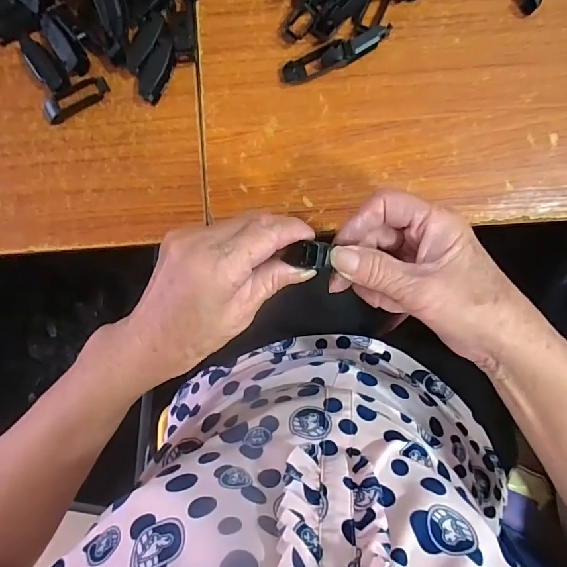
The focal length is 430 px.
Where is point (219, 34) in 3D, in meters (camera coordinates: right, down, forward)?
(-0.051, -0.199, 0.341)

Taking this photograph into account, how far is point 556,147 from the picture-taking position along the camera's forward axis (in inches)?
13.14

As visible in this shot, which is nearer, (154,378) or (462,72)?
(154,378)

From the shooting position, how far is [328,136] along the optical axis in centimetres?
34.1

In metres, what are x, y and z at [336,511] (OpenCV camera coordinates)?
(0.030, 0.128, 0.239)

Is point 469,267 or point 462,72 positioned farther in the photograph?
point 462,72

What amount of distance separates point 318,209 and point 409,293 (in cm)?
13.4

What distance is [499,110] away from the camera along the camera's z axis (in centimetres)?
33.5

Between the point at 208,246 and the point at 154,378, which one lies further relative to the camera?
the point at 154,378

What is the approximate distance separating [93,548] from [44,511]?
69 millimetres

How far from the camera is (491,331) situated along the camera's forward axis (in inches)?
9.00

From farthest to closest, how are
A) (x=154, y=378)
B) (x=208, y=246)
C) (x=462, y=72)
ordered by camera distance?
(x=462, y=72)
(x=154, y=378)
(x=208, y=246)

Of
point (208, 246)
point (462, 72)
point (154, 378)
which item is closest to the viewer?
point (208, 246)

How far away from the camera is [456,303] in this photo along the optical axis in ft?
0.739

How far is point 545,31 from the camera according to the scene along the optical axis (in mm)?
328

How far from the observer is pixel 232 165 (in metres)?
0.346

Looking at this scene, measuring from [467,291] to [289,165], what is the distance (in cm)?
18.0

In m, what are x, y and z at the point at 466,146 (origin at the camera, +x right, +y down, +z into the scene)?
(0.146, -0.109, 0.339)

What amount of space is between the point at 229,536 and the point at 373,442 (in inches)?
4.97

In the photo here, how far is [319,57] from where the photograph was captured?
13.04 inches

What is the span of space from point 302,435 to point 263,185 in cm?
19.5

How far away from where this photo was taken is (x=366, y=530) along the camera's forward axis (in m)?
0.228

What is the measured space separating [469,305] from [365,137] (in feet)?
0.568
